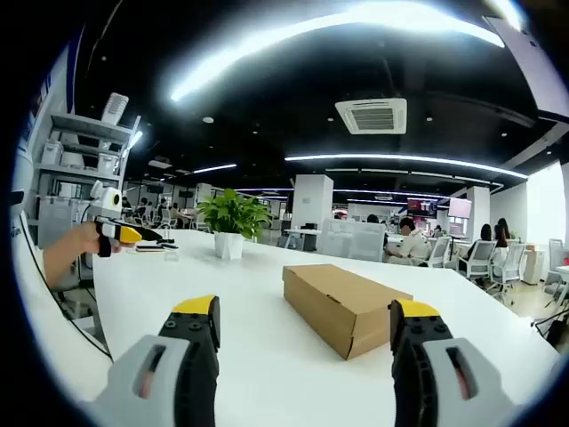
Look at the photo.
[INFO] the surface at column 180, row 215 observed depth: 15 feet
[INFO] the surface at column 169, row 136 depth value: 10 feet
[INFO] lens-to-surface at column 141, row 167 distance: 14 feet
[INFO] deeper of the surface at column 252, row 317 and the surface at column 349, row 370: the surface at column 252, row 317
[INFO] viewer distance to the surface at column 360, row 70: 5 feet
